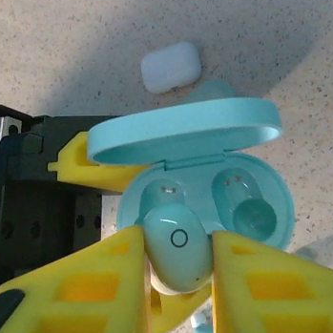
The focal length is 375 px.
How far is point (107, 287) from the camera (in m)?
0.072
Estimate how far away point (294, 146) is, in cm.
32.0
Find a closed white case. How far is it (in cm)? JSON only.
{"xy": [171, 67], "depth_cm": 36.2}
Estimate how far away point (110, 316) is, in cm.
5.7
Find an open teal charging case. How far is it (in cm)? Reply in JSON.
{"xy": [251, 176], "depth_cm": 12.3}
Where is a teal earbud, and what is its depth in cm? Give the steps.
Pixel: (176, 253)
Opposite edges: (164, 204), (193, 290)
Apparent size = sqrt((193 - 164)**2 + (290 - 204)**2) = 91 px
Real size ~ 2.0 cm
Depth = focal length * real size / apparent size = 375 * 2.0 / 91 = 8.2 cm
